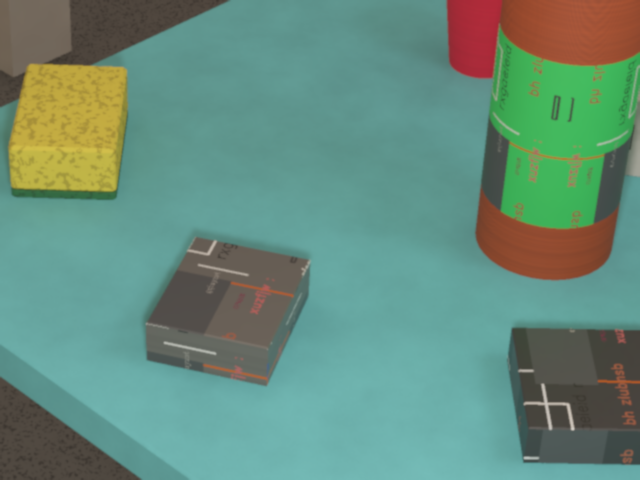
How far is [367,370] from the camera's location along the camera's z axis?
3.519 ft

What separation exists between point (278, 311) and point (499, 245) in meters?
0.165

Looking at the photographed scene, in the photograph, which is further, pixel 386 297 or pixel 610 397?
pixel 386 297

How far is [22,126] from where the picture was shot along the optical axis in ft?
3.913

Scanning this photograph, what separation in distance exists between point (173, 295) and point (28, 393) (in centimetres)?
10.3

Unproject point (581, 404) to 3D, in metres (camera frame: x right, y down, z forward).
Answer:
(0.144, 0.091, 1.016)

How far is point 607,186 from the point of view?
3.677 feet

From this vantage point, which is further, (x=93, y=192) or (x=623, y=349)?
(x=93, y=192)

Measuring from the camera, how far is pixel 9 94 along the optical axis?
306.9cm

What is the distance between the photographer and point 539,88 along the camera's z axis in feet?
3.526

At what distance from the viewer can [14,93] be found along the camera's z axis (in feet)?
10.078

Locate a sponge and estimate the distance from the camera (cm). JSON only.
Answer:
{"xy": [69, 132], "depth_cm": 118.9}

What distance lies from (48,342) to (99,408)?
0.218 feet

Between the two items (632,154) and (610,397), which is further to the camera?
(632,154)

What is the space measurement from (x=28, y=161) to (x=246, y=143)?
159 mm

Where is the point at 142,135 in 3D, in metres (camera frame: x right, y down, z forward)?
(-0.121, -0.071, 1.262)

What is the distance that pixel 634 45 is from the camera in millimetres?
1065

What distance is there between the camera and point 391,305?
3.684 ft
